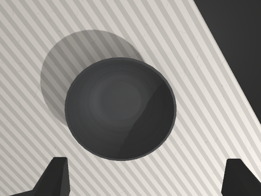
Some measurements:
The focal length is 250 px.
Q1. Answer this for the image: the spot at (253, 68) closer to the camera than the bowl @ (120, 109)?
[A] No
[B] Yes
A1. [A] No

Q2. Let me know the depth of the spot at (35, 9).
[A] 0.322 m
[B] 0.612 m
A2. [A] 0.322 m

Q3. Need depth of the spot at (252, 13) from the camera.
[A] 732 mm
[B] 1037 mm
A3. [B] 1037 mm

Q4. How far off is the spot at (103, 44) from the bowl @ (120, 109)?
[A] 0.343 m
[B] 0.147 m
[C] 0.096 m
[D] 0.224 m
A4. [C] 0.096 m

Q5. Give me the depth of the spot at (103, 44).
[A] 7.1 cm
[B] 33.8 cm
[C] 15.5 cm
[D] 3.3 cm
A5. [B] 33.8 cm

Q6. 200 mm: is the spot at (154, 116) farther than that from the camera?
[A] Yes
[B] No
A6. [A] Yes

